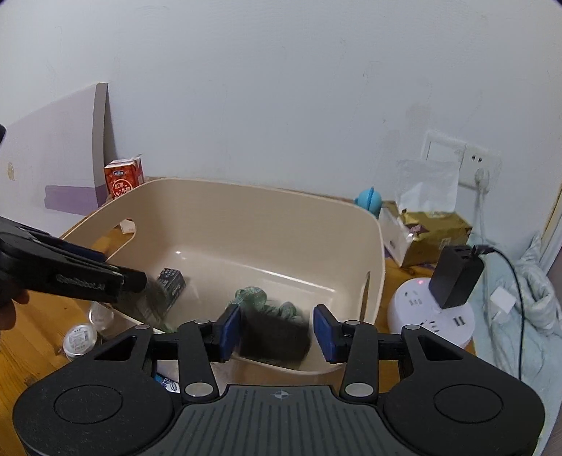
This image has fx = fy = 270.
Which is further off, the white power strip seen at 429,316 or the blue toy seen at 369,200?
blue toy

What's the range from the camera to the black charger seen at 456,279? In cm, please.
23.7

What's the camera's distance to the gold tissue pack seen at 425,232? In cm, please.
34.3

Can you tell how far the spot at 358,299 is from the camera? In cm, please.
25.8

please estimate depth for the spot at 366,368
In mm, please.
64

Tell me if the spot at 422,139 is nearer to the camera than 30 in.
Yes.

